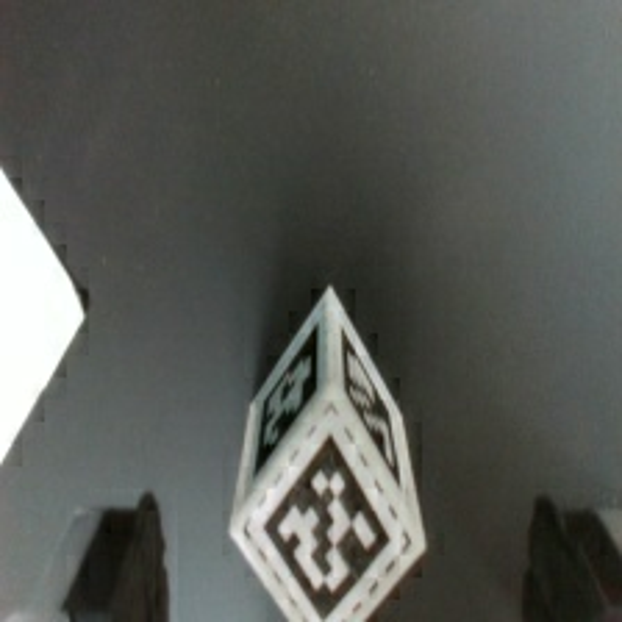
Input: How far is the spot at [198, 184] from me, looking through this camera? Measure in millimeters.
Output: 112
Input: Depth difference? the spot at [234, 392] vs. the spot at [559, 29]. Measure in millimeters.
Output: 20
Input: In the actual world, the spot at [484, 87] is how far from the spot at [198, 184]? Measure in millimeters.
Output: 72
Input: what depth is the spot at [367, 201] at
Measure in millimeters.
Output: 113
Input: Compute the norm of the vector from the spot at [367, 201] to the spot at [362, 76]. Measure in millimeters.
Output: 17
